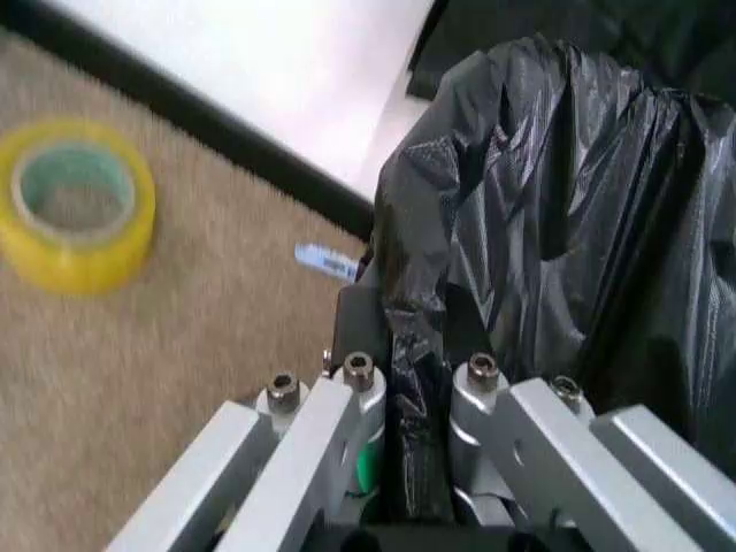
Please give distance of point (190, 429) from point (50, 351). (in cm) 12.2 cm
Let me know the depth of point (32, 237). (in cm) 30.3 cm
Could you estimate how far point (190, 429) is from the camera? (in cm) 33.6 cm
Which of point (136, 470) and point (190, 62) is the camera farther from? point (190, 62)
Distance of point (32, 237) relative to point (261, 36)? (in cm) 24.0 cm
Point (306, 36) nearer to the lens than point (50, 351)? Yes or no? no
